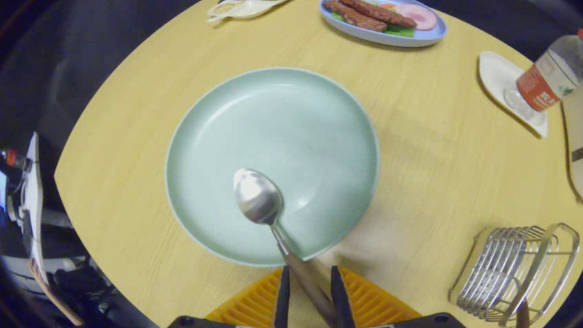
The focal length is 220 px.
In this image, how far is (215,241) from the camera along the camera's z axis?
188 mm

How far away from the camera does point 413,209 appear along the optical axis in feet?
0.579

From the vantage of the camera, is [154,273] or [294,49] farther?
[294,49]

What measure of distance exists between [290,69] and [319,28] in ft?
0.508

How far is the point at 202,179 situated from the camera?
216 mm

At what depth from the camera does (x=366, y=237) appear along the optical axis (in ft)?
0.576

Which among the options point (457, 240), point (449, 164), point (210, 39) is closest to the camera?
point (457, 240)

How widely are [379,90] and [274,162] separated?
0.149 metres

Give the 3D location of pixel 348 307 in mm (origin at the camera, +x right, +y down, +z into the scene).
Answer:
(26, 79, 83)

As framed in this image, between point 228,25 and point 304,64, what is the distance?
8.77 inches

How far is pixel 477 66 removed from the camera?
0.217m

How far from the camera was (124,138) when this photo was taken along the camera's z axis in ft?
0.892

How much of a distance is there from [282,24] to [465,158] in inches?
13.78

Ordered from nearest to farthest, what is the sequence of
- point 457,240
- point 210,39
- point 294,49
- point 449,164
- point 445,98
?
1. point 457,240
2. point 449,164
3. point 445,98
4. point 294,49
5. point 210,39

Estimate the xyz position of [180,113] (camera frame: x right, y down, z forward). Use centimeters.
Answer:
(-14.8, -7.8, 26.3)

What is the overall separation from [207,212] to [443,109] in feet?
0.941

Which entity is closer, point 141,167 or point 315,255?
point 315,255

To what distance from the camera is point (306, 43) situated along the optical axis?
0.274m

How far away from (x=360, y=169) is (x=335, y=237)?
2.66 inches

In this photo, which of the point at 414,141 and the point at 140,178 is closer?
the point at 414,141

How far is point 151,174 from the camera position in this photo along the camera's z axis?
0.237 meters

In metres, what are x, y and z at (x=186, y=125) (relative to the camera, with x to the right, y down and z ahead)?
(-0.118, -0.050, 0.226)

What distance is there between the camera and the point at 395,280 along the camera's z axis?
6.14 inches
